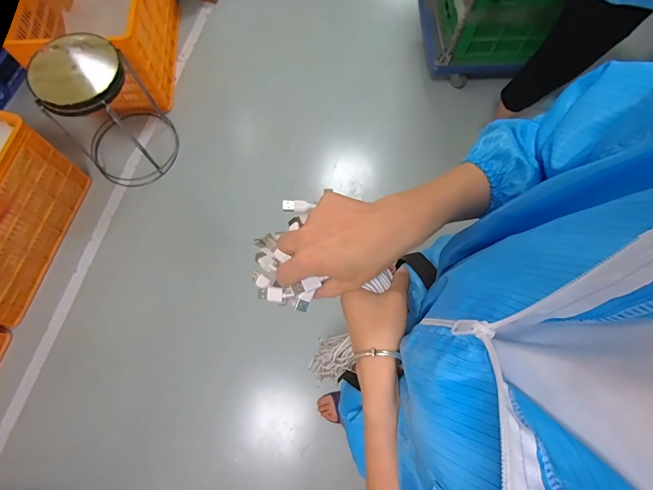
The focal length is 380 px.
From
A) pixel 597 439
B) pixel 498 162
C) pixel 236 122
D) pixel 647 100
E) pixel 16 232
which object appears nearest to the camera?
pixel 597 439

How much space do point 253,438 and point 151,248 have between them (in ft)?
2.721

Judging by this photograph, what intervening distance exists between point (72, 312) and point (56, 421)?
0.351 metres

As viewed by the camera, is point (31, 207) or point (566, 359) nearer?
point (566, 359)

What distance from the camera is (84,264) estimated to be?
1452mm

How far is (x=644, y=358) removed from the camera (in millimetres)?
170

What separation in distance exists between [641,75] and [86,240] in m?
1.719

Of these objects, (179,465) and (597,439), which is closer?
(597,439)

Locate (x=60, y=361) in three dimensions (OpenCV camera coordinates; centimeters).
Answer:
(-89.0, 38.7, 128.2)

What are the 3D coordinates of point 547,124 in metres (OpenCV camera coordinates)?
(0.208, -0.114, 0.361)

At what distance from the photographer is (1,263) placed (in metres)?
1.248

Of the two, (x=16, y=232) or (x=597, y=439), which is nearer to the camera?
(x=597, y=439)

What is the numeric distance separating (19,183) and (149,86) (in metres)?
0.575

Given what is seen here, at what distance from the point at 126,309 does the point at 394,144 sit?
137.2cm

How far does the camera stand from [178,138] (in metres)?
1.686

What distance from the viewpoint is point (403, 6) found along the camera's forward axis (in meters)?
1.960

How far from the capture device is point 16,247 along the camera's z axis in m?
1.292

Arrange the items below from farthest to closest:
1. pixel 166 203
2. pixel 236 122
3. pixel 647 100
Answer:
pixel 236 122 → pixel 166 203 → pixel 647 100

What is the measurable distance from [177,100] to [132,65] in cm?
33.3

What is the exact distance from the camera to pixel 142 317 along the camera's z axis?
1459mm

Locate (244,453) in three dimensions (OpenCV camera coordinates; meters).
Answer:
(-0.293, 0.747, 1.371)

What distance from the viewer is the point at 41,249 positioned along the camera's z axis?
1.386 metres

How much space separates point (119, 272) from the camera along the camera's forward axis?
147.8cm
